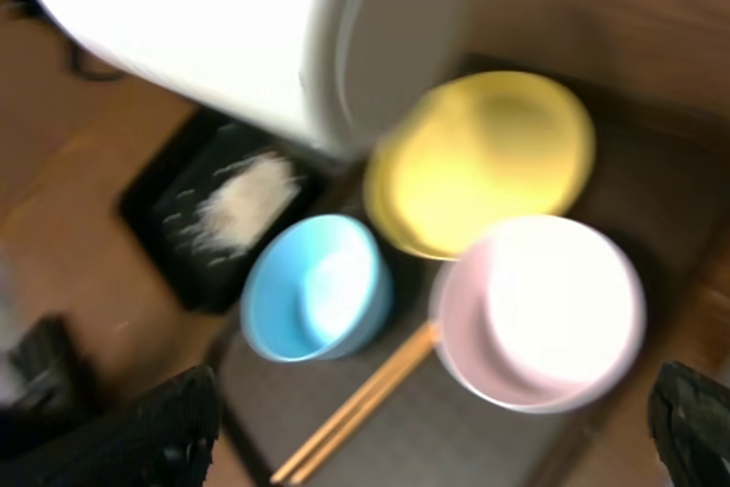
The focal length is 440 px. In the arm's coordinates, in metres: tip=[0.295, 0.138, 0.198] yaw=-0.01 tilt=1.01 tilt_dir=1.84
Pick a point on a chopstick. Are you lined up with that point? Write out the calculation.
Chopstick: pixel (327, 438)
Going straight down, the gripper lands at: (569, 460)
Error right in the picture ≈ -0.172 m
Error up in the picture ≈ 0.018 m
Picture right, in the arm's axes = (cos(yaw), sin(yaw)) = (cos(-0.01), sin(-0.01)) = (1.000, -0.010)
Picture up, in the arm's axes = (-sin(yaw), cos(yaw)) = (0.010, 1.000)
Move = error right · picture right + error up · picture up = -0.172 · (1.000, -0.010) + 0.018 · (0.010, 1.000) = (-0.172, 0.020) m
Target = tip + move = (0.295, 0.138) + (-0.172, 0.020) = (0.123, 0.158) m
Length of the move = √((-0.172)² + 0.020²) = 0.173 m
Lined up (within 0.02 m)? 0.173 ≥ 0.02, so no
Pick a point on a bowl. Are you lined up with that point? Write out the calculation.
Bowl: pixel (318, 286)
Going straight down, the gripper lands at: (569, 460)
Error right in the picture ≈ -0.196 m
Error up in the picture ≈ 0.145 m
Picture right, in the arm's axes = (cos(yaw), sin(yaw)) = (cos(-0.01), sin(-0.01)) = (1.000, -0.010)
Picture up, in the arm's axes = (-sin(yaw), cos(yaw)) = (0.010, 1.000)
Move = error right · picture right + error up · picture up = -0.196 · (1.000, -0.010) + 0.145 · (0.010, 1.000) = (-0.195, 0.147) m
Target = tip + move = (0.295, 0.138) + (-0.195, 0.147) = (0.100, 0.285) m
Length of the move = √((-0.195)² + 0.147²) = 0.244 m
Lined up (within 0.02 m)? 0.244 ≥ 0.02, so no
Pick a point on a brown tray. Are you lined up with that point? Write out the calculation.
Brown tray: pixel (661, 200)
Going straight down, the gripper lands at: (569, 460)
Error right in the picture ≈ 0.087 m
Error up in the picture ≈ 0.160 m
Picture right, in the arm's axes = (cos(yaw), sin(yaw)) = (cos(-0.01), sin(-0.01)) = (1.000, -0.010)
Picture up, in the arm's axes = (-sin(yaw), cos(yaw)) = (0.010, 1.000)
Move = error right · picture right + error up · picture up = 0.087 · (1.000, -0.010) + 0.160 · (0.010, 1.000) = (0.089, 0.159) m
Target = tip + move = (0.295, 0.138) + (0.089, 0.159) = (0.384, 0.297) m
Length of the move = √(0.089² + 0.159²) = 0.182 m
Lined up (within 0.02 m)? 0.182 ≥ 0.02, so no
